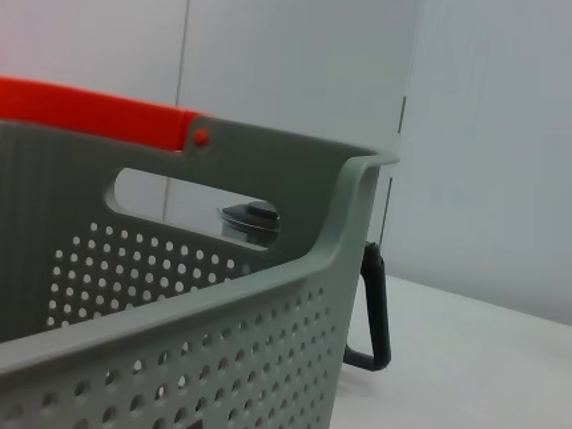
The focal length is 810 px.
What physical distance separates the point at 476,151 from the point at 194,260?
1.802 ft

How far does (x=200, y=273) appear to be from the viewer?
44.0 cm

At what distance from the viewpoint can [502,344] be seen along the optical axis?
750 millimetres

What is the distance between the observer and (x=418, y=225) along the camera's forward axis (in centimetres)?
95.2

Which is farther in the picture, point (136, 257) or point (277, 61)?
point (277, 61)

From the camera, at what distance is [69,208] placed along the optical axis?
0.47 metres

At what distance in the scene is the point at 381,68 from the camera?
881mm

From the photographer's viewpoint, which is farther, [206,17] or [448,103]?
[448,103]

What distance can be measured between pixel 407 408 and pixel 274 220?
0.16 m

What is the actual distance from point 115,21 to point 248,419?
346 mm

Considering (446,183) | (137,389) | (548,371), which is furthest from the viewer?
(446,183)

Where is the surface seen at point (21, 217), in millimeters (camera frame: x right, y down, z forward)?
(-150, 2, 469)

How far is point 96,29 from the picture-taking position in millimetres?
535

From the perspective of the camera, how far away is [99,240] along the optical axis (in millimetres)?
463

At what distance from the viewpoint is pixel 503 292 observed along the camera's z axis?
0.92m

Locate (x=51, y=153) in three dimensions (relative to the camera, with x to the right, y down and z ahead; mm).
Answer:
(-132, -34, 466)

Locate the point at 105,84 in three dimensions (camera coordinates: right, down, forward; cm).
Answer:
(-12.1, -8.8, 55.3)

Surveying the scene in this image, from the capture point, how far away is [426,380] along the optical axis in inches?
24.83

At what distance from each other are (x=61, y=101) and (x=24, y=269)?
0.10 meters

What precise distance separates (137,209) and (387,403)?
23.1 centimetres

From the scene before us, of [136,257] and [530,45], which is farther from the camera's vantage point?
[530,45]

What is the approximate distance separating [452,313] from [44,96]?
1.640 feet

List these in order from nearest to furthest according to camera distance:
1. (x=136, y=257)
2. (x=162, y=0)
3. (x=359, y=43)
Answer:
(x=136, y=257), (x=162, y=0), (x=359, y=43)
